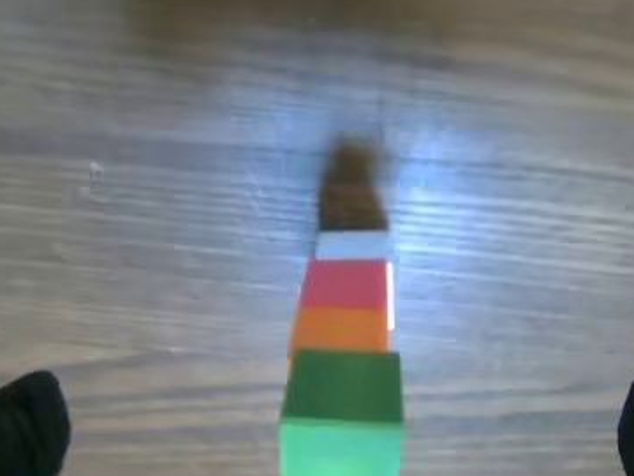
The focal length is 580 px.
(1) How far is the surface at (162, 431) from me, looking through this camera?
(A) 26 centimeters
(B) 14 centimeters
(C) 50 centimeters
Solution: (A) 26 centimeters
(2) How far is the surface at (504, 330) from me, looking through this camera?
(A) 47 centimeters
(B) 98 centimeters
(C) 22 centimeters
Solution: (C) 22 centimeters
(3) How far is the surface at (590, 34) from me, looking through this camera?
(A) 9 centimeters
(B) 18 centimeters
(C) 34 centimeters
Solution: (B) 18 centimeters
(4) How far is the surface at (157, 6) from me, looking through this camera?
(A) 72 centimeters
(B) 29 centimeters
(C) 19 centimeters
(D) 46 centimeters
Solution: (C) 19 centimeters
